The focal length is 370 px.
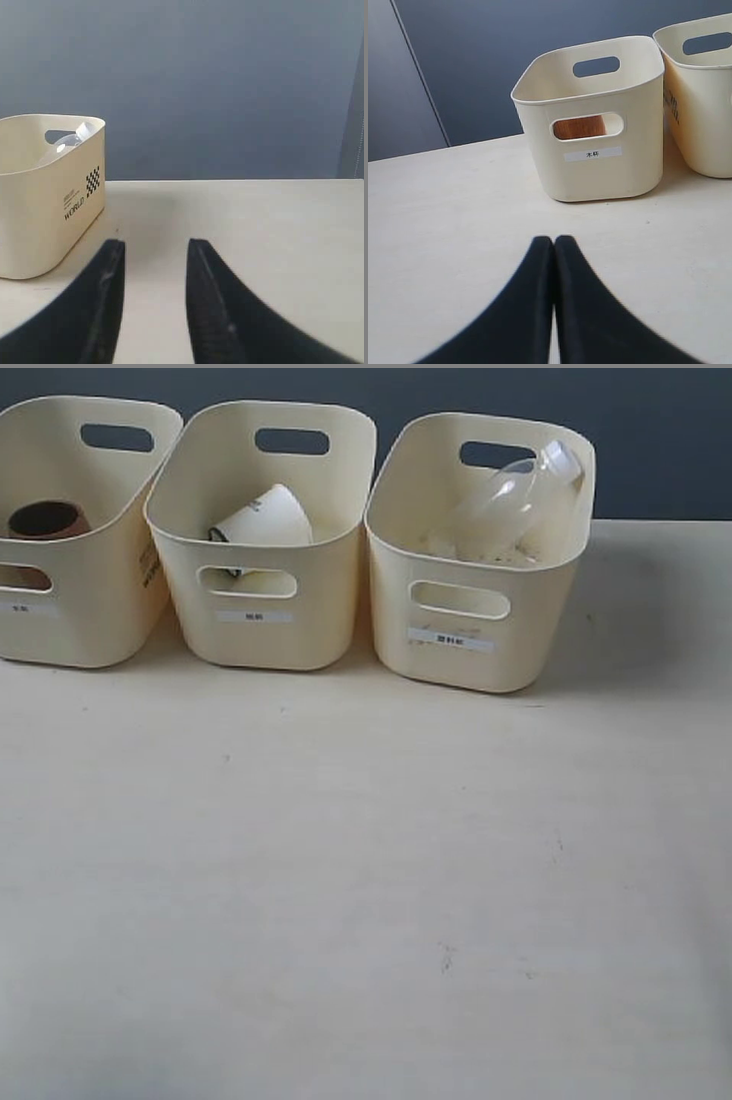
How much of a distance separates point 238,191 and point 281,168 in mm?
384

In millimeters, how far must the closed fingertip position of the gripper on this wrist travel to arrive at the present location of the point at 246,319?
49

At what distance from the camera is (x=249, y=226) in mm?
565

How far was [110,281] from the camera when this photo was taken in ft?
0.291

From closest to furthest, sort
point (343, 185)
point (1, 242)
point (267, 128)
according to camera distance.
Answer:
point (1, 242) < point (343, 185) < point (267, 128)

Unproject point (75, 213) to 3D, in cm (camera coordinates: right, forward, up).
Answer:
(-14.0, 48.8, -4.2)

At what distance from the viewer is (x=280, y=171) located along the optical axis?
1015 millimetres

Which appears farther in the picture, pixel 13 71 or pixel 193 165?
pixel 193 165

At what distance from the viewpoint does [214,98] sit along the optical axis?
0.915 meters

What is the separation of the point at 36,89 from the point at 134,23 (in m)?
0.283

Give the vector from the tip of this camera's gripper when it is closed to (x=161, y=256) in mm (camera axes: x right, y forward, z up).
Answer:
(-18, 369, -70)

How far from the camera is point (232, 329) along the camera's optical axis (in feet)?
0.238

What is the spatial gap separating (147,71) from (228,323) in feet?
2.802

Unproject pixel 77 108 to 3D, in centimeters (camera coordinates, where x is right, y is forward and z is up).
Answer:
(-25.7, 90.3, 18.1)

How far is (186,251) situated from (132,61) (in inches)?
20.98

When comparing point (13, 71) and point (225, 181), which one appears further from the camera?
point (13, 71)

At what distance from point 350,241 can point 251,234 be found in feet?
0.427

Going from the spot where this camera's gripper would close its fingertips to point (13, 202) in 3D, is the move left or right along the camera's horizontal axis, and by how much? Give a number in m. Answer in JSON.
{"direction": "left", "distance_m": 0.169}

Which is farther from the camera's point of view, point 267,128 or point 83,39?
point 267,128

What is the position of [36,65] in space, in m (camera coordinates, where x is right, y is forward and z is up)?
(-0.341, 0.850, 0.272)

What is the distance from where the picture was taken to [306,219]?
58.3 centimetres

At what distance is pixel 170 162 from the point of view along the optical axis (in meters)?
0.982

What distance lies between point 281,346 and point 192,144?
905 millimetres

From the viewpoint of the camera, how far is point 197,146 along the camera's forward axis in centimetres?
96.7

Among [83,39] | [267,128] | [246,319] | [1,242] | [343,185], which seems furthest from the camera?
[267,128]

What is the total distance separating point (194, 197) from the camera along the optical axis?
0.649 meters

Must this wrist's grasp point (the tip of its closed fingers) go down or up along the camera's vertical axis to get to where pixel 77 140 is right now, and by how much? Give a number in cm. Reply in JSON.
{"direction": "up", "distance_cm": 9.5}
